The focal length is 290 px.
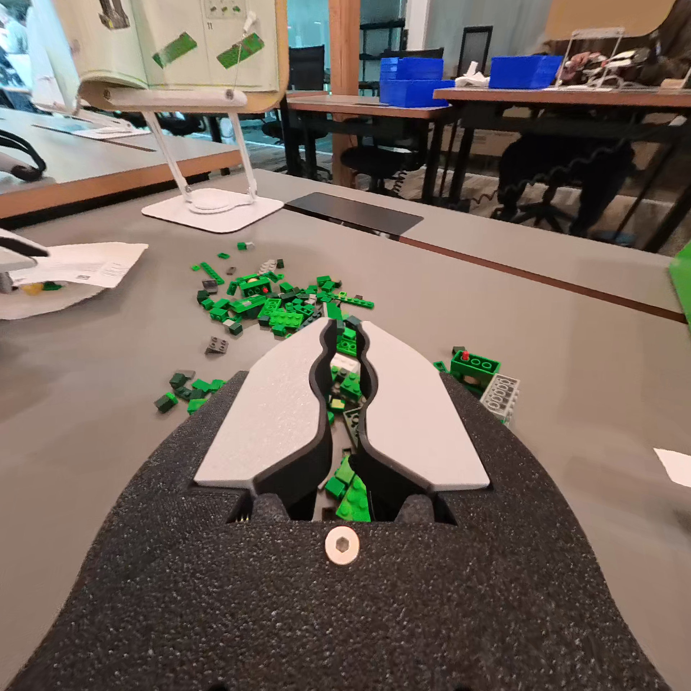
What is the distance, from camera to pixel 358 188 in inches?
114.36

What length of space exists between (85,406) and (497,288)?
419mm

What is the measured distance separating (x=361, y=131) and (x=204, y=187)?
1.387 m

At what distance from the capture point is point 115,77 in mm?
377

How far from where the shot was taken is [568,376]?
0.808ft

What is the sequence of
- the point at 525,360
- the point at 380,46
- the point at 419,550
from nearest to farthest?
the point at 419,550
the point at 525,360
the point at 380,46

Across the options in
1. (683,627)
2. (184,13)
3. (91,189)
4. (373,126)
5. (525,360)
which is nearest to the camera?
(683,627)

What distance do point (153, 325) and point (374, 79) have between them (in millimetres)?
4924

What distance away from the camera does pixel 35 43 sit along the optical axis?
31.74 inches

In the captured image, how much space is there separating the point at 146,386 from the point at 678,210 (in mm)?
2079

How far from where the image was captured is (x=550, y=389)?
0.236 meters

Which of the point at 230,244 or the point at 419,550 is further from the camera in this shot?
the point at 230,244

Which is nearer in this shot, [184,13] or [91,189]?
[184,13]

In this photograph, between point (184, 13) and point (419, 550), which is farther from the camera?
point (184, 13)

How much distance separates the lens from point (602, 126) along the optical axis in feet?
3.570

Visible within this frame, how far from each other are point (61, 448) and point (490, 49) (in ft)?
13.673

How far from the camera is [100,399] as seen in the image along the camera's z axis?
0.231 metres

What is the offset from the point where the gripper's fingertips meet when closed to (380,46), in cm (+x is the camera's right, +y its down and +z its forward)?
(43.5, -370.5, 345.6)

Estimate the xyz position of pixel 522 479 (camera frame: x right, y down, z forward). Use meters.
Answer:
(0.039, 0.030, 0.064)

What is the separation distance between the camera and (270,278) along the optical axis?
0.343 metres

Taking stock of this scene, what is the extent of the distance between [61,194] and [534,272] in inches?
30.49

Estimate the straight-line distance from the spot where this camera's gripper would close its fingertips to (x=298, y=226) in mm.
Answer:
401

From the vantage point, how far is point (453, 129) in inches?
86.18

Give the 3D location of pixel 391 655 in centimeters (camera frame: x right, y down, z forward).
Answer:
(0.6, 4.1, 3.9)

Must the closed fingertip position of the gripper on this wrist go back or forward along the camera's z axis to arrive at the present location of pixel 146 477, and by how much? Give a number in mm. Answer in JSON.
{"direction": "back", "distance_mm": 80}

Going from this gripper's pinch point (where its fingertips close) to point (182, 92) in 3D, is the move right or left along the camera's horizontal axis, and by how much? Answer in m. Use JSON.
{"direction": "left", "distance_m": 0.228}

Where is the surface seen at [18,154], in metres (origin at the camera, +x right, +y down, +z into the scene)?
(-0.807, -0.472, 0.715)
